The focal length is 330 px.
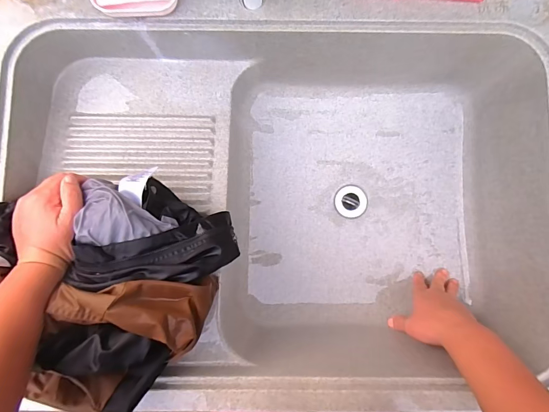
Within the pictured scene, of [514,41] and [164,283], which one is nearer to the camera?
[164,283]

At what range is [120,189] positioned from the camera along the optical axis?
0.41 m

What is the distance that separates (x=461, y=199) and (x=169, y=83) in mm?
542

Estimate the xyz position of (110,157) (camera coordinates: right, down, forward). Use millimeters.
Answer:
(-246, -74, 492)

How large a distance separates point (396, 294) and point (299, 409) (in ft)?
0.93

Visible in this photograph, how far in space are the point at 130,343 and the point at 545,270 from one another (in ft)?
1.75

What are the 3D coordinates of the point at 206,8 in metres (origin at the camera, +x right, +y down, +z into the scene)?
(-0.092, -0.266, 0.427)

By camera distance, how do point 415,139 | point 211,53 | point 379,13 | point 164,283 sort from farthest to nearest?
point 415,139 → point 211,53 → point 379,13 → point 164,283

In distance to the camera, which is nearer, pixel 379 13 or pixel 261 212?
pixel 379 13

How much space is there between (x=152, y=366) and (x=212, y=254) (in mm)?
143

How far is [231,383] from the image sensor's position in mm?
422

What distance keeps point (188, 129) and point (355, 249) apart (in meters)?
0.37

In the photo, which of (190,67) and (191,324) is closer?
(191,324)

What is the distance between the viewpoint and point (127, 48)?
0.49 m

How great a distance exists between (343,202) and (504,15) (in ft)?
1.21

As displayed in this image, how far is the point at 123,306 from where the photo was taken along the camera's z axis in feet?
1.17

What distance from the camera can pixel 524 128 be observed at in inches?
18.69

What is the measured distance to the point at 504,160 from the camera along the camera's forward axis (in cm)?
51.9

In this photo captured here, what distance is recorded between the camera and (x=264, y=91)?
0.60 meters

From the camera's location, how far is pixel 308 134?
2.051 ft

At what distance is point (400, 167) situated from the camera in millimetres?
628

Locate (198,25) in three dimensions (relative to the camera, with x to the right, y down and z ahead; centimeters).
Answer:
(-10.3, -24.5, 43.2)

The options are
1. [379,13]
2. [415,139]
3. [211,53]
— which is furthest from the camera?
[415,139]
